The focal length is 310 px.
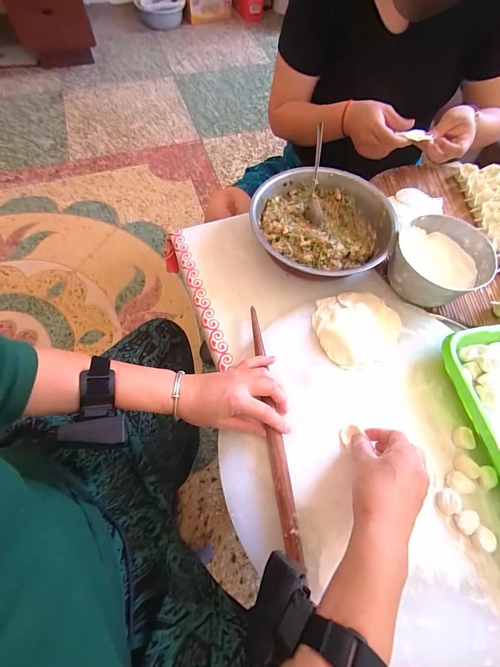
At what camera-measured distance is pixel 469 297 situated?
1.747ft

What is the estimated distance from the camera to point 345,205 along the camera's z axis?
58.9cm

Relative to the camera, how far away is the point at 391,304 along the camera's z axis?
20.28 inches

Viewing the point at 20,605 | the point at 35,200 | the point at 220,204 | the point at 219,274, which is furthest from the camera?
the point at 35,200

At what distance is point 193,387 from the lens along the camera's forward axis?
383mm

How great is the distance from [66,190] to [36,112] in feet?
2.210

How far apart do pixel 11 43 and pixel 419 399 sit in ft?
9.426

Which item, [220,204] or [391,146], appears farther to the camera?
[220,204]

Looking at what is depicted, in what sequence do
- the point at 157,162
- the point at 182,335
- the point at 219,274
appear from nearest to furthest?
the point at 219,274 → the point at 182,335 → the point at 157,162

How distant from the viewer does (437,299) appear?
481 millimetres

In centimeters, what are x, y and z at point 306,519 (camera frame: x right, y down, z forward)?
(6.7, 22.0, 37.1)

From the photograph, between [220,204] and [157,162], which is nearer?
[220,204]

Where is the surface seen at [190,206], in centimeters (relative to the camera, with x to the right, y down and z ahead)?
(-29.6, -62.9, 149.5)

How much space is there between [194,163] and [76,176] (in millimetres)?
587

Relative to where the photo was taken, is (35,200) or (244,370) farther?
(35,200)

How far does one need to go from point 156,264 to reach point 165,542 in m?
1.068

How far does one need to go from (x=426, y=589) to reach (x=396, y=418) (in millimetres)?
183

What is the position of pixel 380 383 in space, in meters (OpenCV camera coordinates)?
(0.188, 0.072, 0.450)

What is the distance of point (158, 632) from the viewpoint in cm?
36.1

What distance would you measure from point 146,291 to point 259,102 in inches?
57.55

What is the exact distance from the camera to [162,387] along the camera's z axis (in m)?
0.373

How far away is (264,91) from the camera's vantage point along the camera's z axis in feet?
6.327

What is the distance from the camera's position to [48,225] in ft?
4.400
